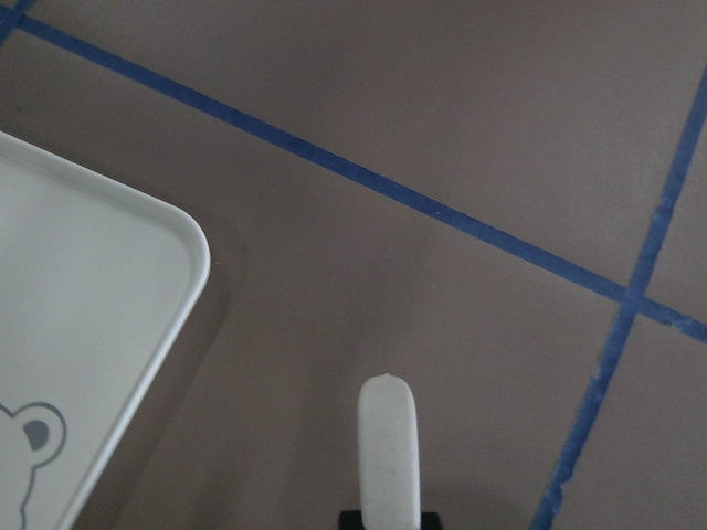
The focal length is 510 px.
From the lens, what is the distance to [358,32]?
12.37 inches

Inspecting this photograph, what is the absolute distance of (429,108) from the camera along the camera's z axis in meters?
0.302

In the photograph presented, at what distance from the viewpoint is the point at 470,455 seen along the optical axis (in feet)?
0.848

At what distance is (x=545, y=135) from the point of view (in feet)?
0.979

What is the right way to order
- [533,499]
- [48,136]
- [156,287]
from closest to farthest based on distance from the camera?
[533,499]
[156,287]
[48,136]

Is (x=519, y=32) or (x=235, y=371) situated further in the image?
(x=519, y=32)

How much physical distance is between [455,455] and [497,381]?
43 mm

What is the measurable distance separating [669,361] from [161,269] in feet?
0.901

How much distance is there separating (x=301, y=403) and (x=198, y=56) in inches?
8.44

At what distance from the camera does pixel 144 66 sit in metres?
0.309

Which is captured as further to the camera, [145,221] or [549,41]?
[549,41]

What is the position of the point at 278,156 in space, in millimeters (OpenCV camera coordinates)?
(-43, -64, 296)

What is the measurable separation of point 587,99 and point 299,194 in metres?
0.179

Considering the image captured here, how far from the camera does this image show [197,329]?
27.2 cm

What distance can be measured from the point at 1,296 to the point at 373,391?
0.756 ft

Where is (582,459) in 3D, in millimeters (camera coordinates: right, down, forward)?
(116, 97, 258)

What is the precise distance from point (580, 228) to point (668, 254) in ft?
0.164

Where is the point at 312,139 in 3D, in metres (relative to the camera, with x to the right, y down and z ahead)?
(-0.024, -0.074, 0.298)

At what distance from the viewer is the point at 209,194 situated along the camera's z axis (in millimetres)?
290

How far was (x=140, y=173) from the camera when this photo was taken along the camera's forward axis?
293mm

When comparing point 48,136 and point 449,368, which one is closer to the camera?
point 449,368

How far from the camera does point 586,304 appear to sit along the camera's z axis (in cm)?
27.6

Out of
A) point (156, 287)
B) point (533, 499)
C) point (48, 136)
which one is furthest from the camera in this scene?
point (48, 136)
